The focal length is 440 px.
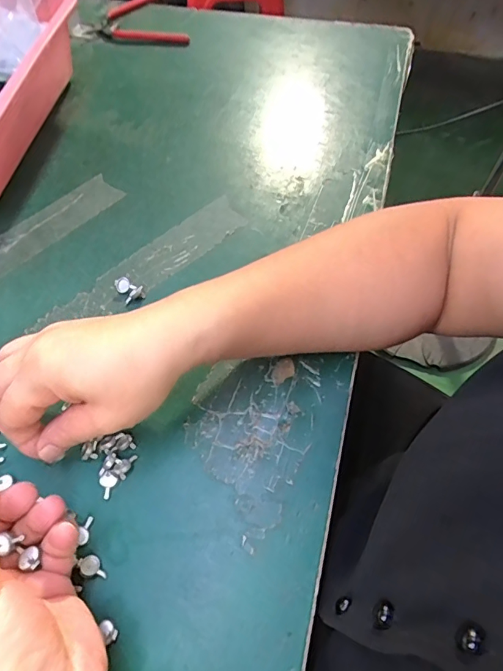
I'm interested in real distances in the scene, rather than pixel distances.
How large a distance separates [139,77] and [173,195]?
0.201m

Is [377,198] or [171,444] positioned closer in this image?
[171,444]

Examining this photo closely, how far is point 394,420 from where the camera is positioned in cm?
49.9

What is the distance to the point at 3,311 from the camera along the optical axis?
0.346m

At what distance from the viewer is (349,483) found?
1.459 feet

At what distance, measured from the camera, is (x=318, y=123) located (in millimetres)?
451

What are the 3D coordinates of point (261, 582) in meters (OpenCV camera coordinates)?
(0.005, 0.137, 0.246)

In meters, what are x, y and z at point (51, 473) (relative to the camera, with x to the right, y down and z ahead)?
(-0.128, 0.088, 0.280)

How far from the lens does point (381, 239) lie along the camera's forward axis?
0.916 ft

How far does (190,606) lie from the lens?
242 mm

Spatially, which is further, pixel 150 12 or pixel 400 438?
pixel 150 12

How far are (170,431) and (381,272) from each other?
0.171 metres

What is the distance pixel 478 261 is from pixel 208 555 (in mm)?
234

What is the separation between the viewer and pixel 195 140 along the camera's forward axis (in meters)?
0.450

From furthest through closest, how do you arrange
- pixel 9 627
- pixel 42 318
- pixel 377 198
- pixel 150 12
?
pixel 150 12 > pixel 377 198 > pixel 42 318 > pixel 9 627

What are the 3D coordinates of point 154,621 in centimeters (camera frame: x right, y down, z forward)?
(-5.2, 15.4, 23.8)

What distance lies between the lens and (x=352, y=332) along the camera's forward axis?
284 millimetres

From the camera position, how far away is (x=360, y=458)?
47.3 cm

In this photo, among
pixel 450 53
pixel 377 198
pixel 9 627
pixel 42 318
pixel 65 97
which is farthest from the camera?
pixel 450 53

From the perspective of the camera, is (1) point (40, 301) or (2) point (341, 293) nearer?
(2) point (341, 293)

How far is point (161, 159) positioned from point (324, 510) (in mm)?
357

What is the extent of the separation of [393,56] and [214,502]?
524 millimetres

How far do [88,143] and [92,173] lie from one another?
0.048 metres
